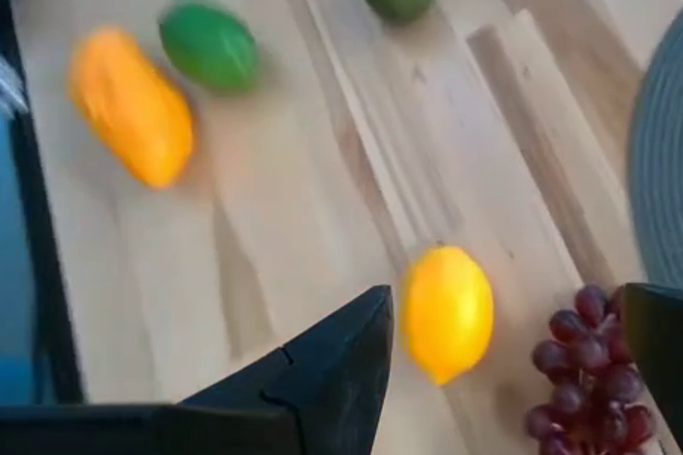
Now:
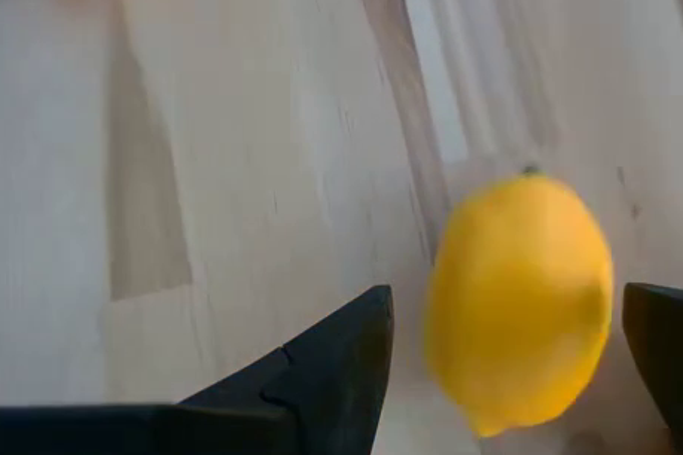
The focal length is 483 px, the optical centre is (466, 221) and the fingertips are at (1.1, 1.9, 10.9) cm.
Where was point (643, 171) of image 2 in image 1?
[512, 234]
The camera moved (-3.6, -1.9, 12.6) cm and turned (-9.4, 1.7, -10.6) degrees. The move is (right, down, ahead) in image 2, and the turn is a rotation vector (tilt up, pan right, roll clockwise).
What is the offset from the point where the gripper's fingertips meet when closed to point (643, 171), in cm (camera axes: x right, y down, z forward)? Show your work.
In image 1: (512, 234)
Lens distortion: small
With the camera's turn undone = (512, 234) rotated by (9.4, -1.7, 10.6) degrees = (502, 162)
Shift in x = 502 − 643 = -141 px
Pixels from centre = 502 − 466 = 36 px
Depth = (focal length × move right − pixels from centre × move ahead) ÷ shift = (483 × (-3.6) − 36 × 12.6) ÷ (-141) = (-1738.8 − 453.6) ÷ (-141) = -2192.4 ÷ (-141) = 15.5 cm
Right of the camera = (x − centre x) × depth ÷ focal length = (643 − 466) × 15.5 ÷ 483 = 5.7 cm
Down from the camera = (y − centre y) × depth ÷ focal length = (171 − 221) × 15.5 ÷ 483 = -1.6 cm
Offset = (right, down, depth) − fingertips = (5.7, -1.6, 15.5) − (1.1, 1.9, 10.9) = (4.6, -3.5, 4.6) cm
Between the fingers? no
